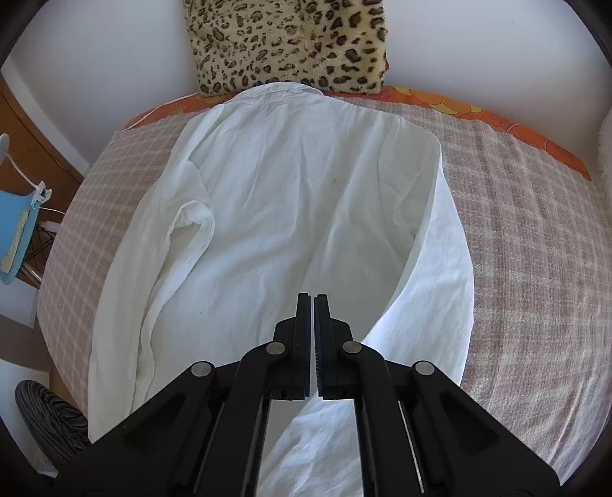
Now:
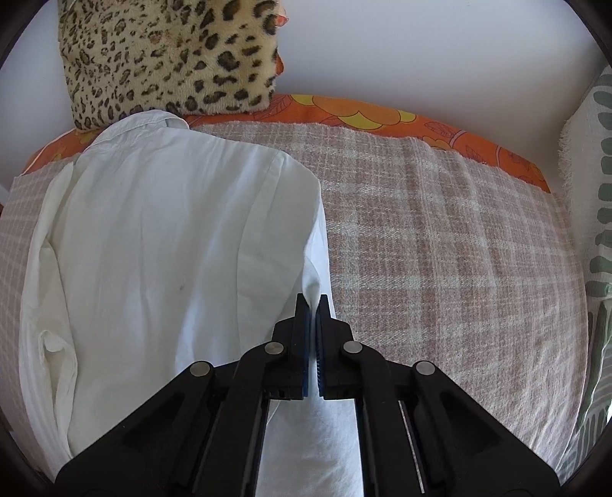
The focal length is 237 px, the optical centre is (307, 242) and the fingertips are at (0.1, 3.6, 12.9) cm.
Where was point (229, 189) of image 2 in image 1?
[366, 134]
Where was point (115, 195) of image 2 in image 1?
[272, 128]
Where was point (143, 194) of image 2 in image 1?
[300, 128]
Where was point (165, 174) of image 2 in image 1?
[317, 119]
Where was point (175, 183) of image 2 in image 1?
[326, 124]
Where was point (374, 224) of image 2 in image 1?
[457, 164]
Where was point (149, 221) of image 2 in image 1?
[308, 144]
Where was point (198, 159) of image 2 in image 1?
[339, 114]
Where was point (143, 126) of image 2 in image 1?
[285, 91]
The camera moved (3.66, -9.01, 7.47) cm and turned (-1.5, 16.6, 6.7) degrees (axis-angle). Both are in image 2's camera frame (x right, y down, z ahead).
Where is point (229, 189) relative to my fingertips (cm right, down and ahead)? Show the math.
Match in image 1: (366, 134)
Lens distortion: too large to triangulate
Depth by eye ≈ 14.4 cm
Right of the camera ≈ -5.0 cm
Down from the camera ≈ -3.4 cm
Offset = (right, down, depth) - fingertips = (-5.0, -3.4, 14.4) - (0.1, 3.6, 12.9) = (-5.1, -7.0, 1.5) cm
If I closed now, would that point be between the fingertips? no
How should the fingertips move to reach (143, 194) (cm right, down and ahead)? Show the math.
Match in image 1: (300, 128)
Lens distortion: too large to triangulate
Depth by eye ≈ 14.1 cm
Right of the camera ≈ -12.1 cm
Down from the camera ≈ -3.5 cm
Offset = (right, down, depth) - fingertips = (-12.1, -3.5, 14.1) - (0.1, 3.6, 12.9) = (-12.2, -7.1, 1.2) cm
If I closed now, would that point be between the fingertips? no
